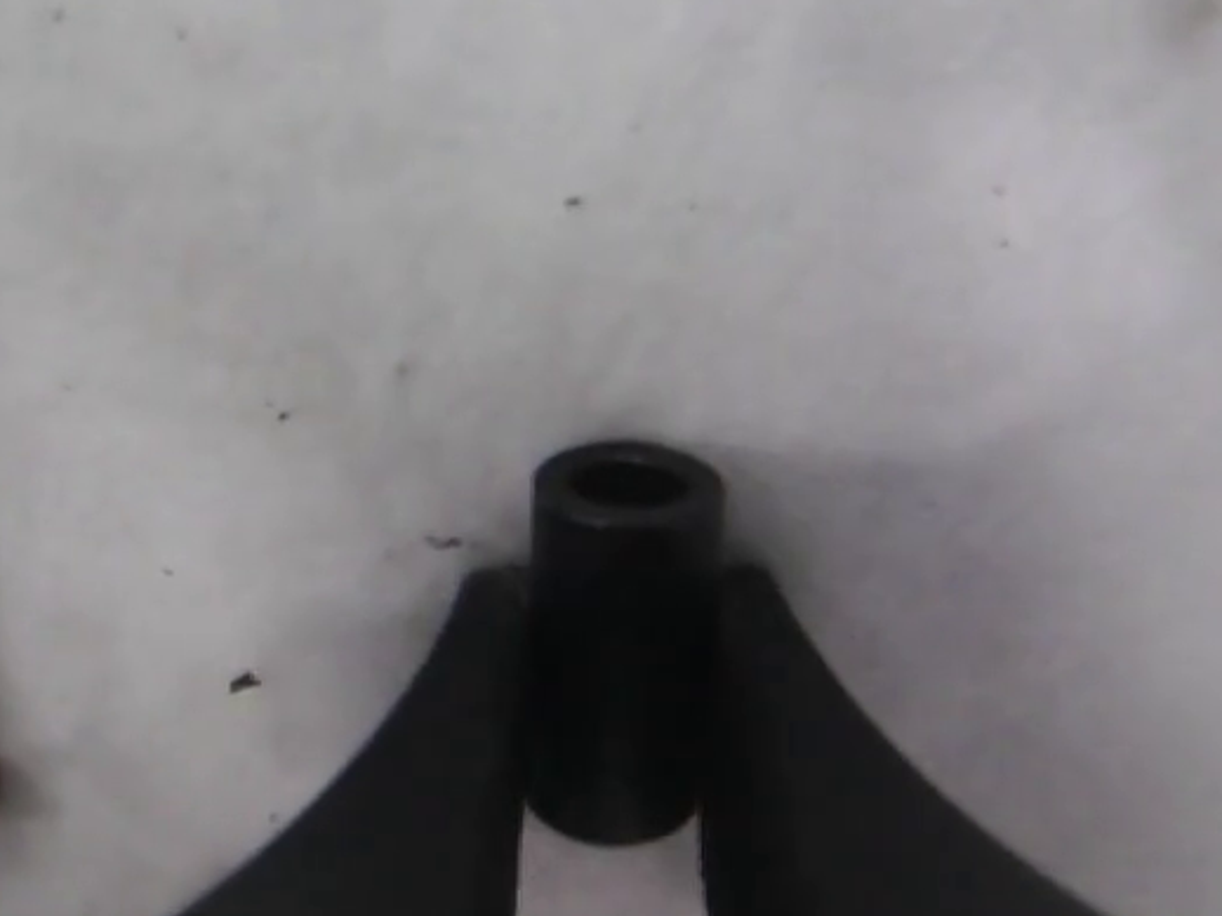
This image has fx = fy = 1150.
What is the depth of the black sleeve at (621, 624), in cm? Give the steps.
Physical span ≈ 3.7 cm
Opposite edges: (609, 844), (632, 440)
Span in pixels = √((632 - 609)² + (844 - 440)²) = 405 px
Depth = focal length × physical span / span in pixels = 1150 × 3.7 / 405 = 10.5 cm
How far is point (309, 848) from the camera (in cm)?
6.8
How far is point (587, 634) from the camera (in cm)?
10.2
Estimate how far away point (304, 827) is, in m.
0.07
